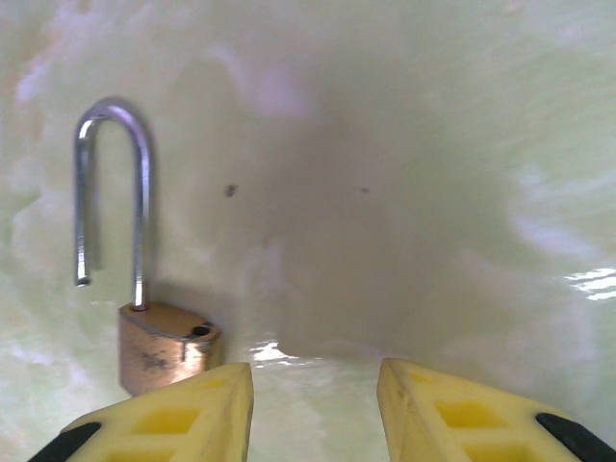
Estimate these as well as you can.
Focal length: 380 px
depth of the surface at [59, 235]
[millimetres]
117
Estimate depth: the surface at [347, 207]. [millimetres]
84
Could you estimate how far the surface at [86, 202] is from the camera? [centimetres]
11.0
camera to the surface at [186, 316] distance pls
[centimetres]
10.6
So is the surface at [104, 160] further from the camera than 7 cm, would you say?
Yes
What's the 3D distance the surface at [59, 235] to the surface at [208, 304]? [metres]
0.056
